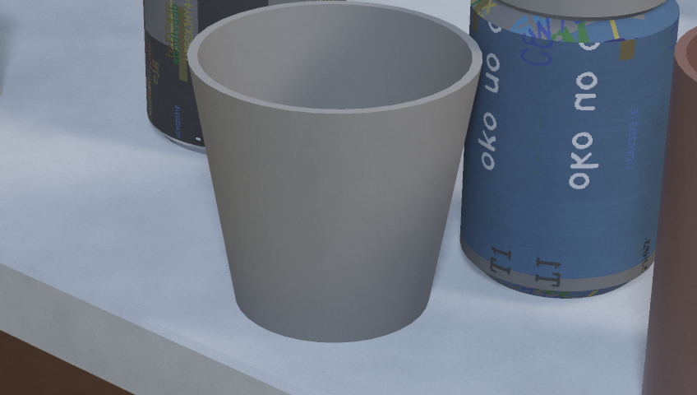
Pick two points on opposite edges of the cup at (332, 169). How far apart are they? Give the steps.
Physical size: about 7.6 cm
Edge pixels: (214, 193), (463, 143)
Apparent size = sqrt((463 - 214)^2 + (193 - 143)^2) = 254 px
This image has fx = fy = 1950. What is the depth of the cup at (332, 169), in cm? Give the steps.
Depth = focal length * physical size / apparent size = 1950 * 7.6 / 254 = 58.3 cm
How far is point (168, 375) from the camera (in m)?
0.599
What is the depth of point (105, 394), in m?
1.729
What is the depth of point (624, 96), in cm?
58.0
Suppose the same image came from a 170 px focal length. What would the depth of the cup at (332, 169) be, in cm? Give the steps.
Depth = focal length * physical size / apparent size = 170 * 7.6 / 254 = 5.1 cm
